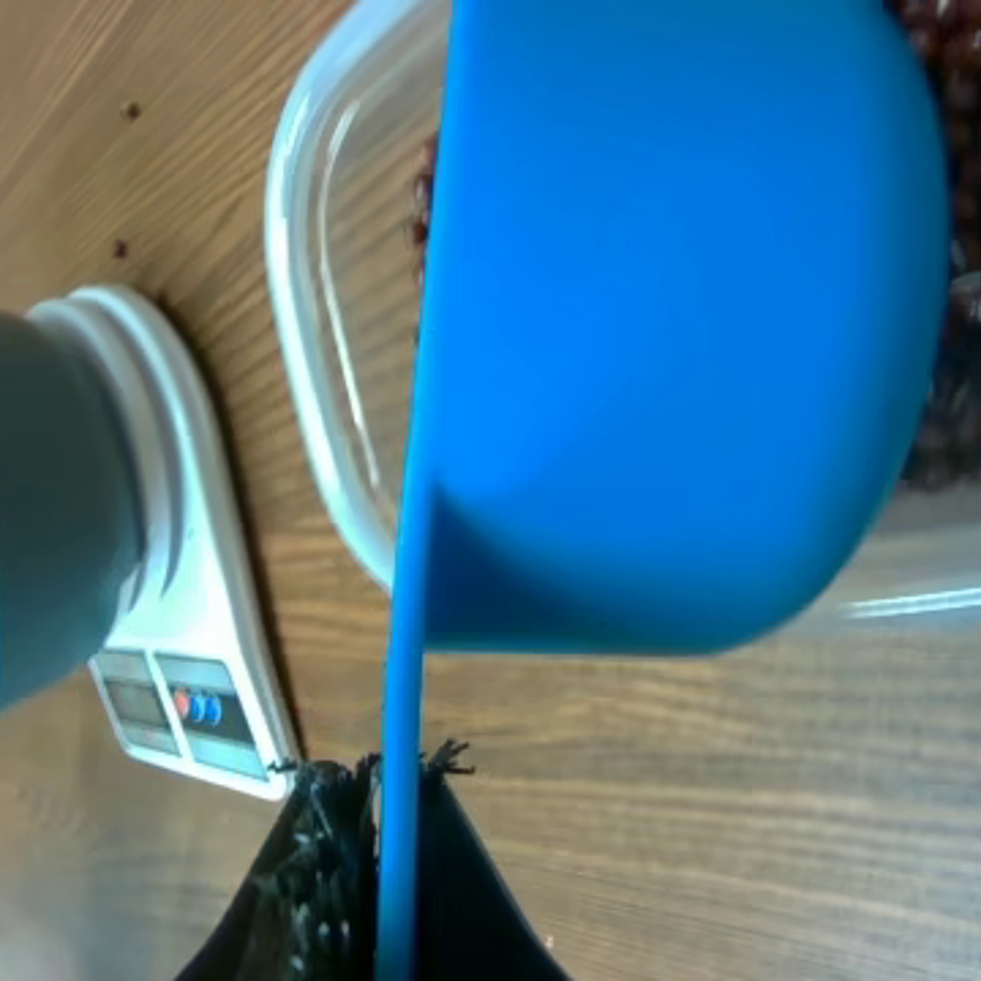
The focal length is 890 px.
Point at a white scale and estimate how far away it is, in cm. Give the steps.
Location: (181, 668)
Edge pixels: (90, 286), (212, 784)
Apparent size = √((212 - 90)² + (784 - 286)²) = 513 px
Physical size ≈ 21.9 cm
Depth = focal length × physical size / apparent size = 890 × 21.9 / 513 = 38.0 cm
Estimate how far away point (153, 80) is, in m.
0.346
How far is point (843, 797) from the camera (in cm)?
19.4
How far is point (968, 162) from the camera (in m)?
0.121
